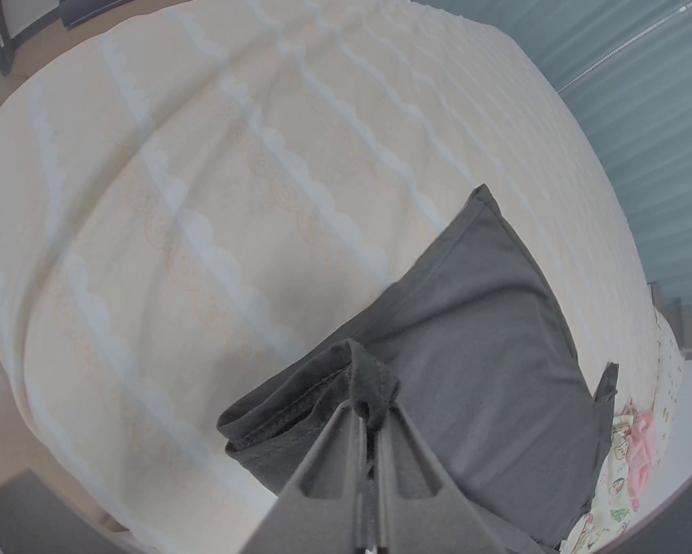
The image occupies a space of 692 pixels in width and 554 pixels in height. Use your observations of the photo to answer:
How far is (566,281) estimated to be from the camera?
270mm

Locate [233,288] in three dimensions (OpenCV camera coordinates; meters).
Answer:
(-0.065, 0.006, 0.136)

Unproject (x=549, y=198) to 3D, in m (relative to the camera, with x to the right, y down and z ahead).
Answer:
(0.317, -0.124, 0.298)

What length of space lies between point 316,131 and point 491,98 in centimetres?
34.9

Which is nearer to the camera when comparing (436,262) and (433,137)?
(436,262)

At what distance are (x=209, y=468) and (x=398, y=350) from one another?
0.445 feet

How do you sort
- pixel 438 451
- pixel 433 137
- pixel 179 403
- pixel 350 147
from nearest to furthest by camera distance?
pixel 179 403, pixel 438 451, pixel 350 147, pixel 433 137

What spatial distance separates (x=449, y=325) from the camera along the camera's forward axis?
17.3 centimetres

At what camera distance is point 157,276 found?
121 millimetres

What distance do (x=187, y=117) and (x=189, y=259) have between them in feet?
0.35

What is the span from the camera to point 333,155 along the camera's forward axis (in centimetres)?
17.7

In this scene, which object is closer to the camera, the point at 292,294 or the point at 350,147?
the point at 292,294

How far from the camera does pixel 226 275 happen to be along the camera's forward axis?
135mm

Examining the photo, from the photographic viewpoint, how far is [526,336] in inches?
8.10

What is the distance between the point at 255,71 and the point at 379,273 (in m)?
0.20

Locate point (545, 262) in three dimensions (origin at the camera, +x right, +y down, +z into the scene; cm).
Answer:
(25.2, -1.9, 25.3)

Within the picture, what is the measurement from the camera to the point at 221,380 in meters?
0.12

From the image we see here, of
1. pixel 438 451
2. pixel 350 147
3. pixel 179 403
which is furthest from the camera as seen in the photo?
pixel 350 147

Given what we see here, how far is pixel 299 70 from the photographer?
0.19m

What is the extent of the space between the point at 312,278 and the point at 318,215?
0.04 meters

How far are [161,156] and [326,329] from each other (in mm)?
157

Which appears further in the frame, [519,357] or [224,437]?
[519,357]

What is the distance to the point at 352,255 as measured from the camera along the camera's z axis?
16.4 cm
